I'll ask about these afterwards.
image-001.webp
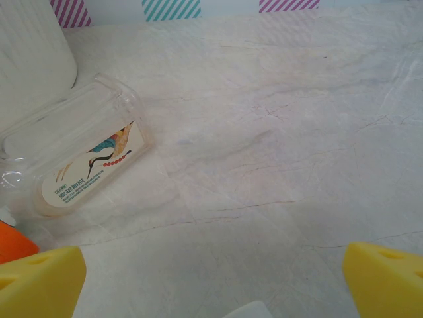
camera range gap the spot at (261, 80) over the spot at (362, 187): 8.9 centimetres
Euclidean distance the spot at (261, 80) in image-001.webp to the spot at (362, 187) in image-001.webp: 14.6 centimetres
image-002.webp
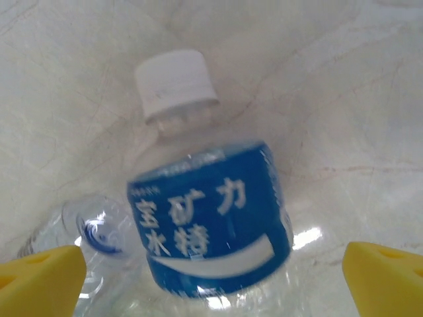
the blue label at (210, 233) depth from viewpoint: 9.2 centimetres
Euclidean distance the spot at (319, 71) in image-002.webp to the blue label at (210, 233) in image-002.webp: 10.0 centimetres
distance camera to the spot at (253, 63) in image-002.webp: 13.5 centimetres
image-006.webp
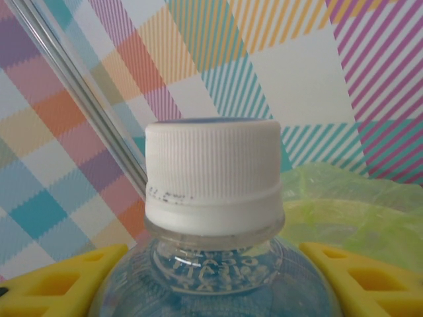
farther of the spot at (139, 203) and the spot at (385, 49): the spot at (139, 203)
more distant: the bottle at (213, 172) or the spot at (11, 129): the spot at (11, 129)
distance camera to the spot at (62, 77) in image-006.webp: 62.0 centimetres
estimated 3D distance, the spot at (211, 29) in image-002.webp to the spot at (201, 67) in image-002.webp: 2.0 centimetres
